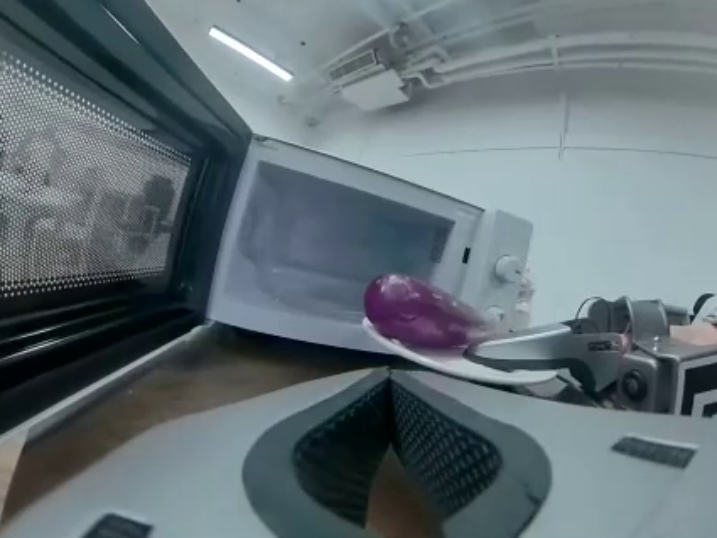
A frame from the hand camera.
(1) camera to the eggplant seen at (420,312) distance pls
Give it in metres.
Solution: Estimated at 0.167 metres.
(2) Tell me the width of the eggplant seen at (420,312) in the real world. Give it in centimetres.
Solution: That'd be about 4.5 centimetres.
